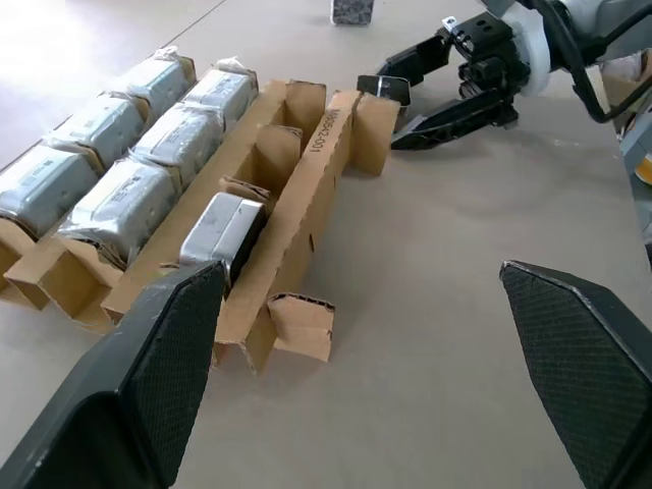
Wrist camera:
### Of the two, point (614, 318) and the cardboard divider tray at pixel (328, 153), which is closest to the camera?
point (614, 318)

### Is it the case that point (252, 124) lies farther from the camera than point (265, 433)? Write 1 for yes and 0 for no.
1

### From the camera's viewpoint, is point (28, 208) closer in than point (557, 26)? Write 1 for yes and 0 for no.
1

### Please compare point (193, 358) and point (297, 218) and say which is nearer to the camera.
point (193, 358)

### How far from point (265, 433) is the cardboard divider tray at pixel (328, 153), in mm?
138 millimetres

